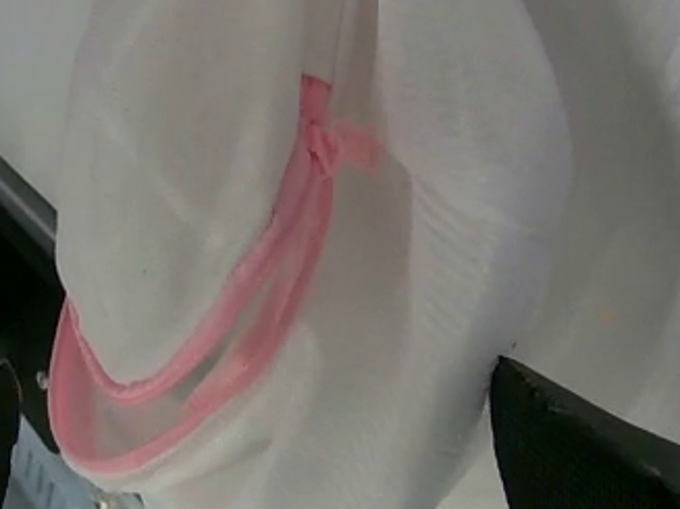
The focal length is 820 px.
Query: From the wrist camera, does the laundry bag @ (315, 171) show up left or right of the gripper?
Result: The laundry bag @ (315, 171)? right.
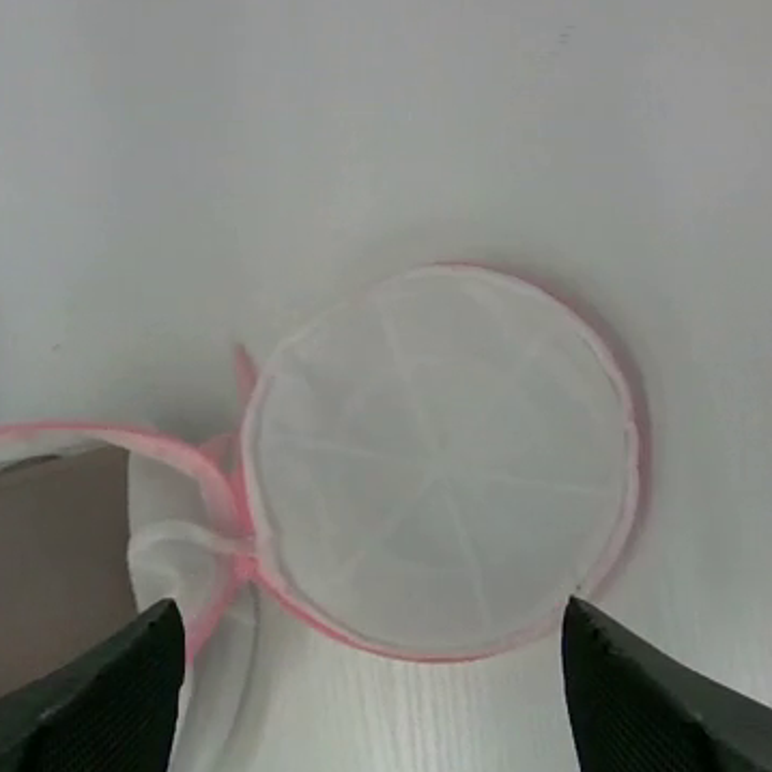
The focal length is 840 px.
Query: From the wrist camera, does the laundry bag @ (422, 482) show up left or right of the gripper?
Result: The laundry bag @ (422, 482)? right.
